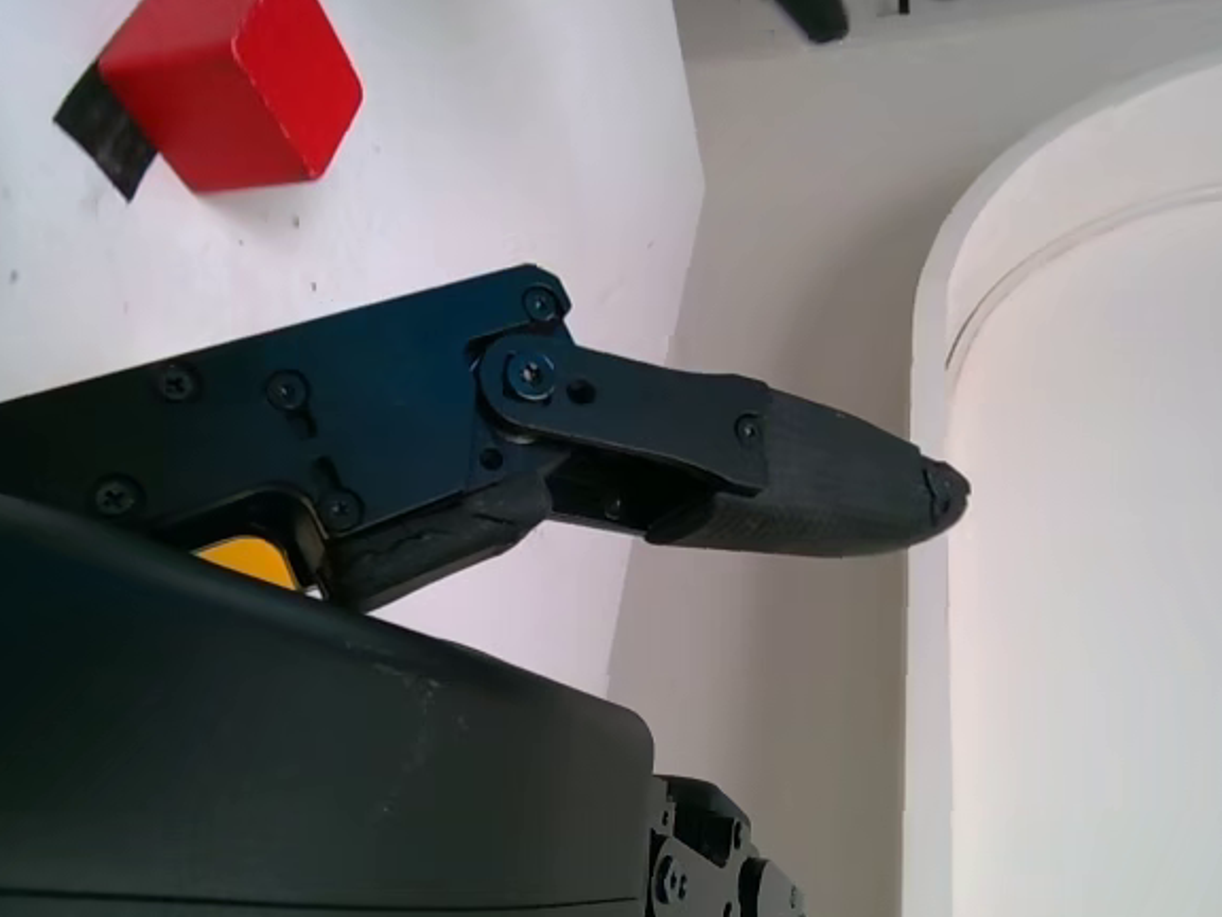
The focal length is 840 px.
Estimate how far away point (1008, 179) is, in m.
0.950
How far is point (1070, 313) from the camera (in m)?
1.036
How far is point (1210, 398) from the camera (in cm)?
93.4
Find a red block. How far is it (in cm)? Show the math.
Pixel: (230, 83)
Edge pixels: (115, 94), (361, 94)
Size in pixels = 361 - 115 = 246 px
Physical size: about 7.4 cm
Depth = focal length * physical size / size in pixels = 840 * 7.4 / 246 = 25.3 cm
